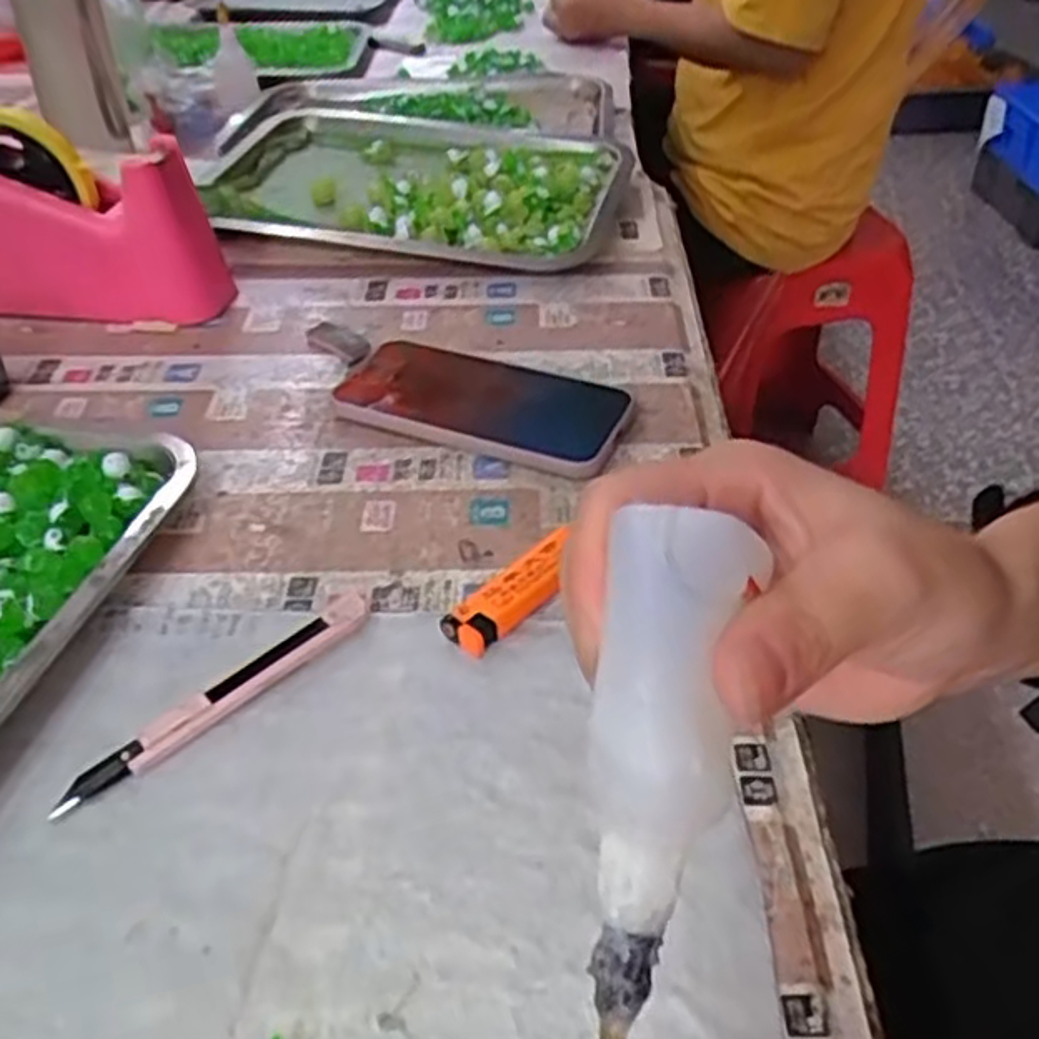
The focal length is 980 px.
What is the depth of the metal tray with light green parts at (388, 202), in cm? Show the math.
Edge pixels: (209, 166), (618, 213)
Physical size parallel to the image plane ≈ 31.2 cm
Size in the image = √((618 − 209)² + (213 − 166)²) = 412 px
Depth = focal length × physical size / size in the image = 980 × 31.2 / 412 = 74.2 cm
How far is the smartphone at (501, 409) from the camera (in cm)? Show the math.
Edge pixels: (344, 377), (619, 439)
Physical size parallel to the image plane ≈ 15.8 cm
Size in the image = √((619 − 344)² + (439 − 377)²) = 282 px
Depth = focal length × physical size / size in the image = 980 × 15.8 / 282 = 54.9 cm
